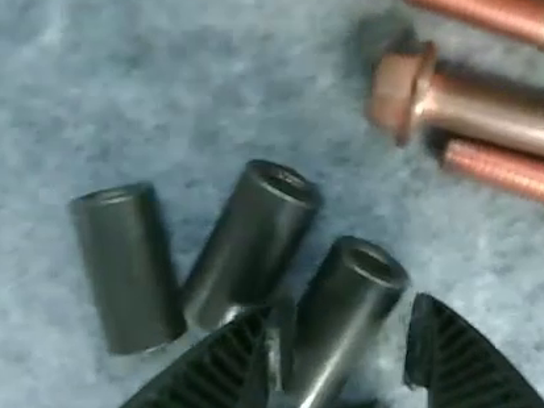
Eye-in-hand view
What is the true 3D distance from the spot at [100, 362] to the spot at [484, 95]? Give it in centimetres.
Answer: 10.9 cm
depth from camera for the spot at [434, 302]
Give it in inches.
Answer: 4.7 in
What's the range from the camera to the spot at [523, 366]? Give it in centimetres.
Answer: 12.7 cm
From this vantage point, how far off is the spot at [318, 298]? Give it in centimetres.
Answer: 12.2 cm
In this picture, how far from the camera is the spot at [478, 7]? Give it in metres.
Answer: 0.105 m
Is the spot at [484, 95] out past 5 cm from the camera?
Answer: Yes
